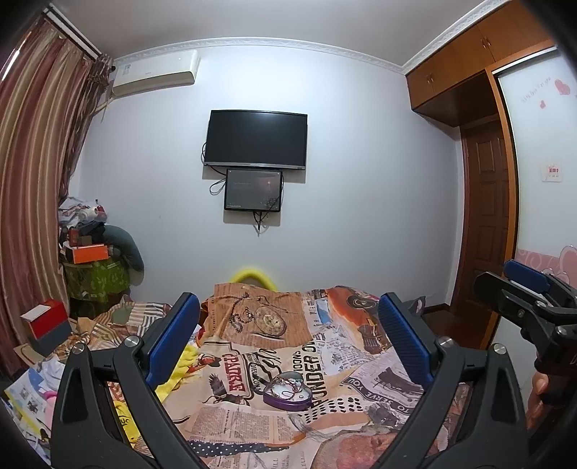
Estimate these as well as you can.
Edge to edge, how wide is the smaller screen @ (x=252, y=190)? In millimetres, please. Approx. 393 millimetres.
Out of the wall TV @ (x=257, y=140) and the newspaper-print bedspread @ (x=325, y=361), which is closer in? The newspaper-print bedspread.
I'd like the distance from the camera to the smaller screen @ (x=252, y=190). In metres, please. Approx. 1.517 metres.
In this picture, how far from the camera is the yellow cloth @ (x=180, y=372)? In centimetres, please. Approx. 43.9 centimetres.
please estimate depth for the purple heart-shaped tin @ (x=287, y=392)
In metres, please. Approx. 0.383 metres.
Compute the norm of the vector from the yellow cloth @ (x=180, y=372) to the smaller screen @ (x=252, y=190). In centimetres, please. Approx. 126.1 centimetres.
